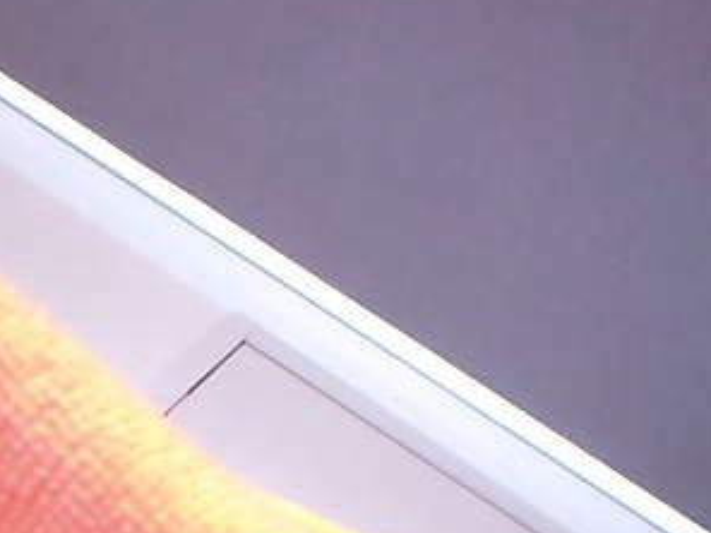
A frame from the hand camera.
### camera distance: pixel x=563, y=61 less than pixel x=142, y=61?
Yep.

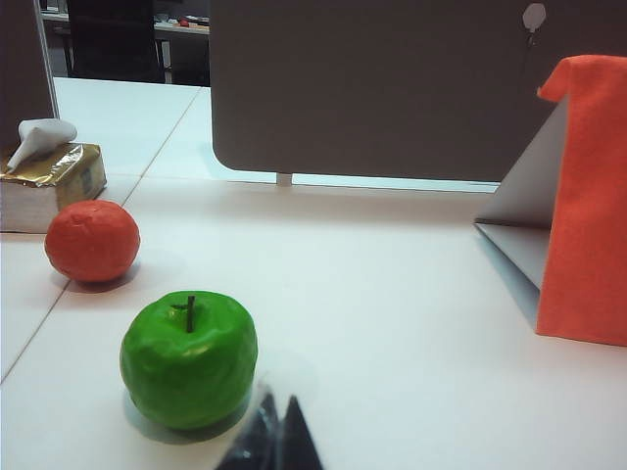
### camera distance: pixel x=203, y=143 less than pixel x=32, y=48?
Nope.

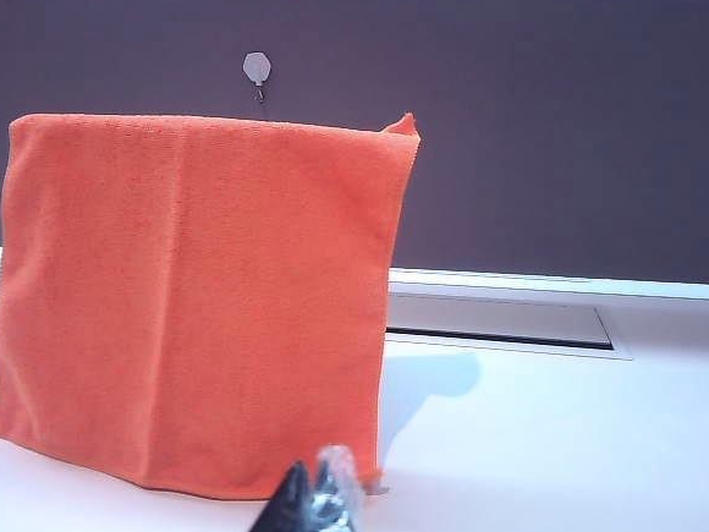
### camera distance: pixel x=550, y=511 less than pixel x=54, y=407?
Yep.

